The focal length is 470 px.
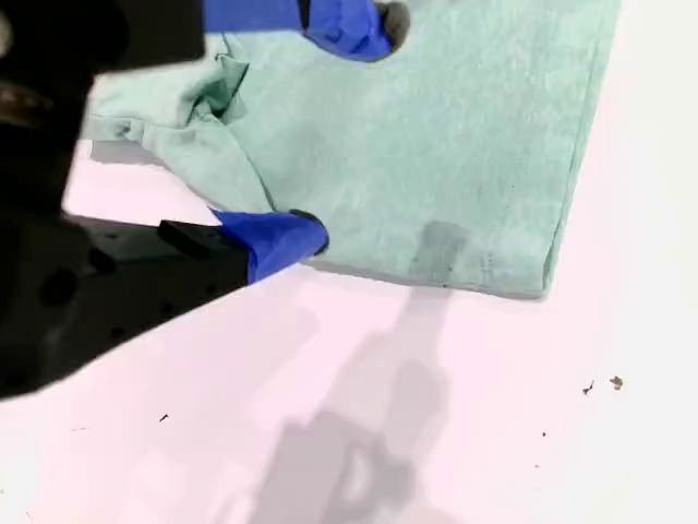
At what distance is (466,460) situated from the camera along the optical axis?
133 millimetres

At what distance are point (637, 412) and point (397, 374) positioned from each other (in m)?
0.067

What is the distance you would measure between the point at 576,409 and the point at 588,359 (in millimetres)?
14

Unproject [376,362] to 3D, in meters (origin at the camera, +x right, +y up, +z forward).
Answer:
(0.001, -0.041, 0.158)

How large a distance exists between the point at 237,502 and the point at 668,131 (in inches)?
7.53

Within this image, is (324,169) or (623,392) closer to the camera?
(623,392)

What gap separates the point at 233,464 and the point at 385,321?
84mm

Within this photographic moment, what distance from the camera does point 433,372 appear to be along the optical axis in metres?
0.146

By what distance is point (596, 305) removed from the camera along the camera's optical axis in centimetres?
12.8

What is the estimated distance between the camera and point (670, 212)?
0.126 meters

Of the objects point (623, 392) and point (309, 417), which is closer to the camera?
point (623, 392)

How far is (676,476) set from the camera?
0.108 meters

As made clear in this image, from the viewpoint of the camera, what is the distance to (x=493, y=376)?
13.6 cm

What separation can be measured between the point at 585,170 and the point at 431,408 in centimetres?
9.1

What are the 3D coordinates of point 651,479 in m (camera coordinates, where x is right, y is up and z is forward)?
(0.063, -0.057, 0.110)

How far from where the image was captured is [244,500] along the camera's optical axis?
170 mm

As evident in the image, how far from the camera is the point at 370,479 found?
0.482ft

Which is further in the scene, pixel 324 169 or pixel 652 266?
pixel 324 169

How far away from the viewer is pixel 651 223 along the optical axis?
127 millimetres

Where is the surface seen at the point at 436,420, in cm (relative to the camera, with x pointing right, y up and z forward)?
(1.9, -5.5, 14.1)
